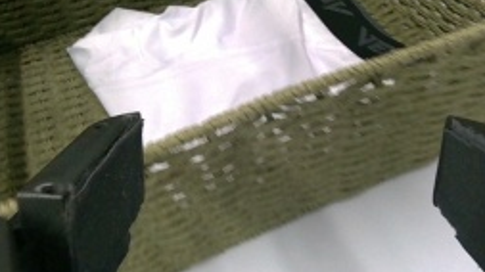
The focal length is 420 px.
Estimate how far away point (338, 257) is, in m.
0.245
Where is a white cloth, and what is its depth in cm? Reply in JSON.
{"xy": [177, 64], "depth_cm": 34.1}
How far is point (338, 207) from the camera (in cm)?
26.4
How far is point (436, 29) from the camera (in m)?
0.336
